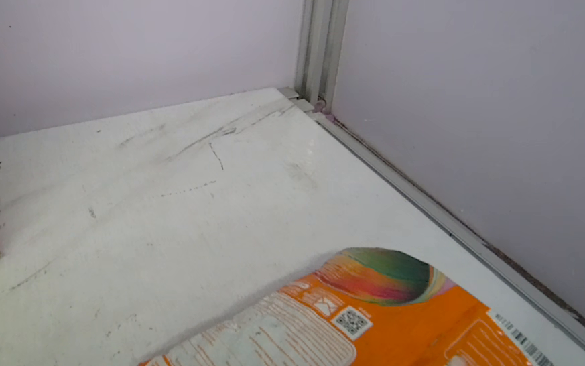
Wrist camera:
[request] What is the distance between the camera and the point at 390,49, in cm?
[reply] 44 cm.
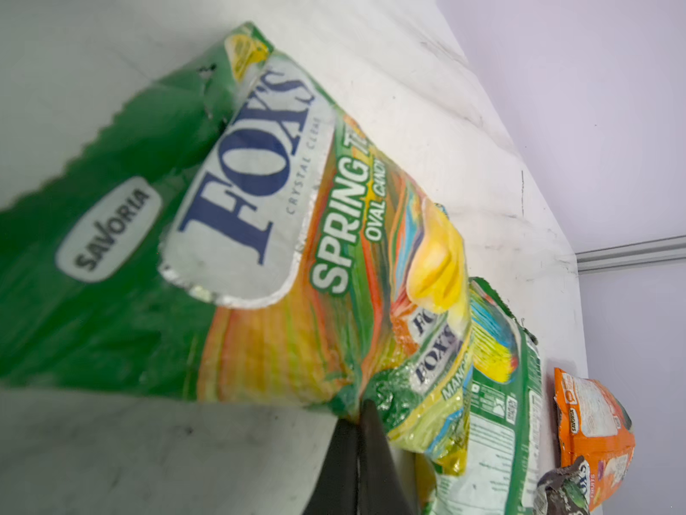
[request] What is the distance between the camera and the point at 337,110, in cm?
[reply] 10 cm.
